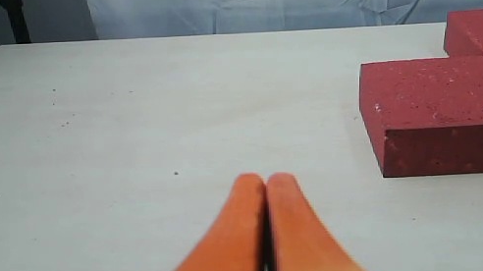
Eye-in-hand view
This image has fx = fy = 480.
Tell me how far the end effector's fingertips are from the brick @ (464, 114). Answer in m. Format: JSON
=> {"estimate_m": 0.317}
